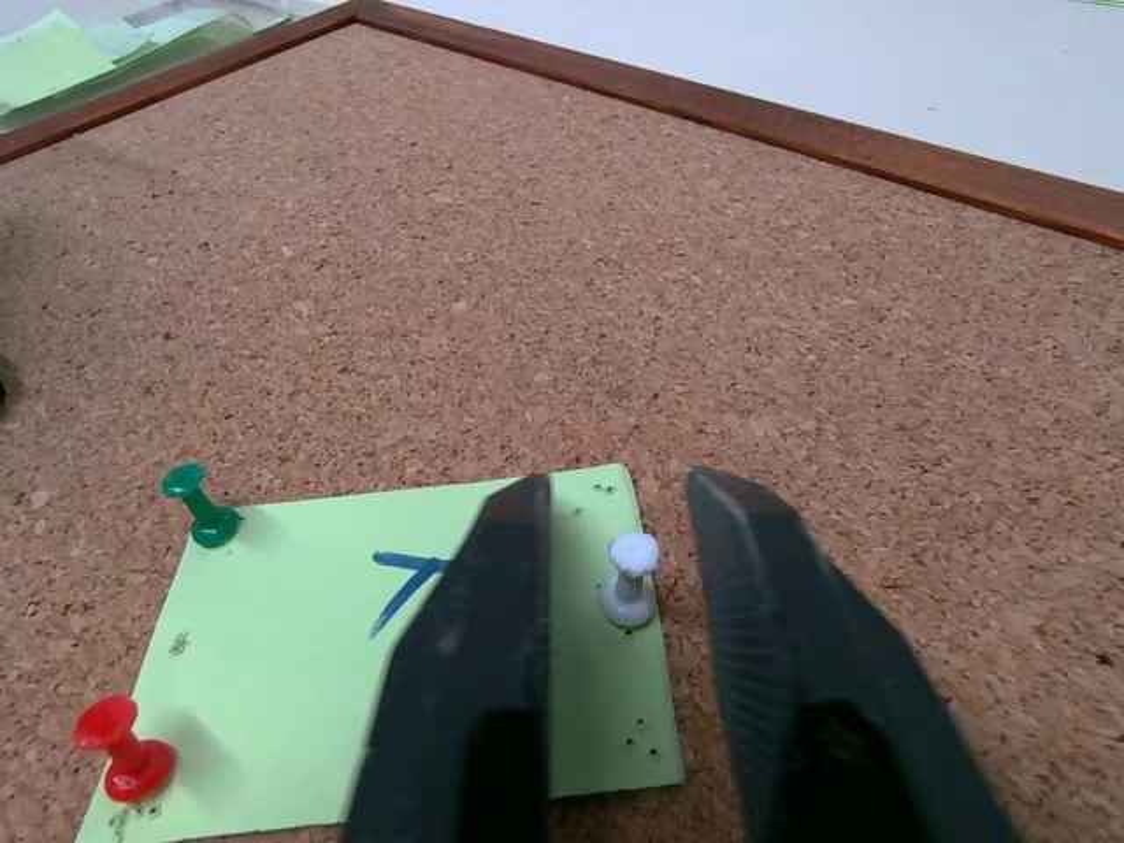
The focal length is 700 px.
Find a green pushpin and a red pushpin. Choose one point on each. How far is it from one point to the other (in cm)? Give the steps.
Green pushpin: pixel (201, 506), depth ≈ 10.8 cm
Red pushpin: pixel (122, 747), depth ≈ 8.2 cm
Gap across the image ≈ 2.6 cm
Depth gap = 10.8 − 8.2 = 2.6 cm
Straight-line distance = √(gap across the image² + depth gap²) = √(2.6² + 2.6²) = 3.7 cm
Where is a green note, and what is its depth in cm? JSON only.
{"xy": [290, 677], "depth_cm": 9.5}
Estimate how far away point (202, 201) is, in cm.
19.1
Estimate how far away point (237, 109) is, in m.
0.23
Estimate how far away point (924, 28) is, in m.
0.25
